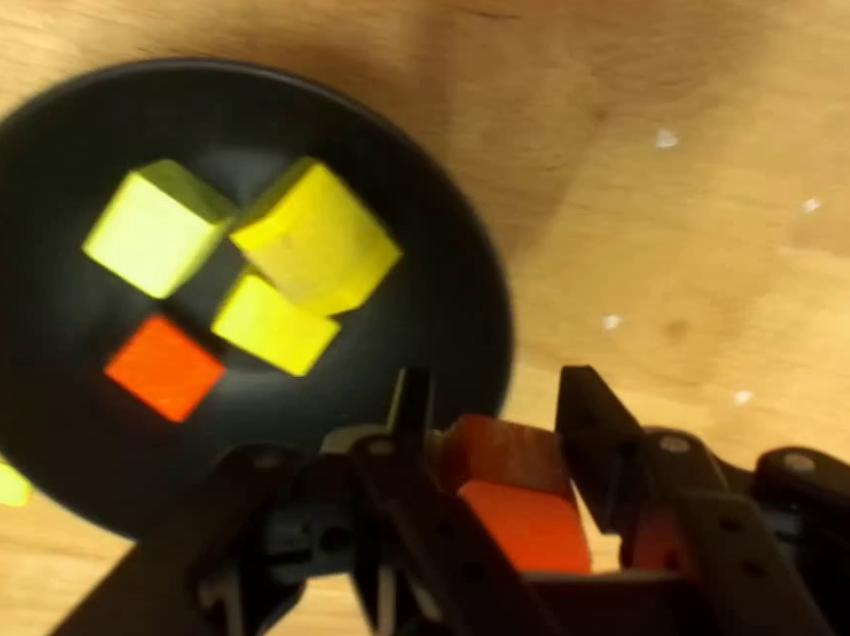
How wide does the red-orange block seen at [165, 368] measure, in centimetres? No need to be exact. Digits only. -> 3
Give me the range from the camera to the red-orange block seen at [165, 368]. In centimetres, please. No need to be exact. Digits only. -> 27
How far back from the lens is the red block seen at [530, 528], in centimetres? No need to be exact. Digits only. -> 14
